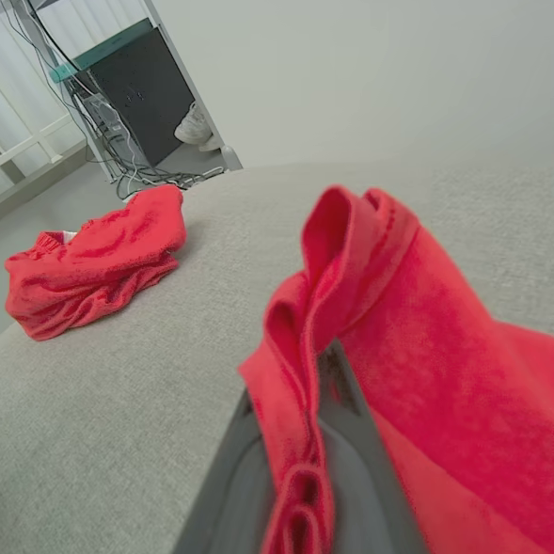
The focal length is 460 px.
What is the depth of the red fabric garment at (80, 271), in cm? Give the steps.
Actual span ≈ 15.1 cm
Opposite edges: (5, 303), (184, 228)
Apparent span = √((184 − 5)² + (303 − 228)²) = 194 px
Depth = focal length × actual span ÷ apparent span = 460 × 15.1 ÷ 194 = 35.8 cm
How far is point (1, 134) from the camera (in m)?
2.53
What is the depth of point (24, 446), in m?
0.28
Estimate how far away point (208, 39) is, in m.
0.84
